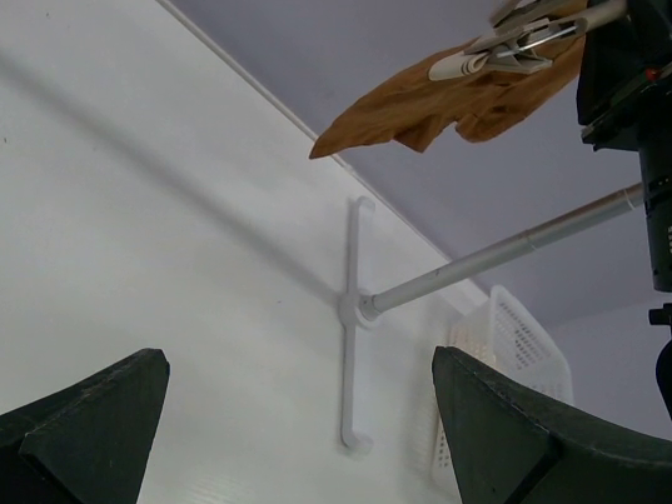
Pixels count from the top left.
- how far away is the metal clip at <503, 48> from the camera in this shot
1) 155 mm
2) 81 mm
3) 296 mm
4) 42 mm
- 3
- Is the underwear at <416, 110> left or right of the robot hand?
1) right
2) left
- 1
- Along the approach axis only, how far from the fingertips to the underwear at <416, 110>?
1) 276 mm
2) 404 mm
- 1
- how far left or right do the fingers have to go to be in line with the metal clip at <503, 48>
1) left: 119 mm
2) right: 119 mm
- 2
